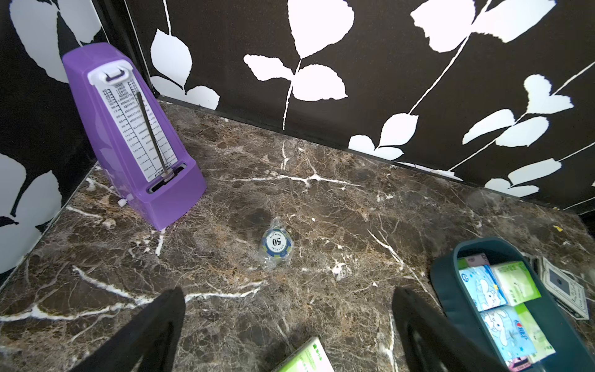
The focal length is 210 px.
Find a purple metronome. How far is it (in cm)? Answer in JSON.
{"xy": [158, 180], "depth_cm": 26.0}
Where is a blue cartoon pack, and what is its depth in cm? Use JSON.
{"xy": [478, 278], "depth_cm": 31.6}
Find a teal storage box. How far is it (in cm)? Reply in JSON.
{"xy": [474, 329], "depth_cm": 28.9}
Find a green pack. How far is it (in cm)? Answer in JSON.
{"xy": [308, 359], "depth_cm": 24.0}
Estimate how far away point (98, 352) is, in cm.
6.0
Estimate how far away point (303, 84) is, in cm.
39.6
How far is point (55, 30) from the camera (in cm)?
26.2
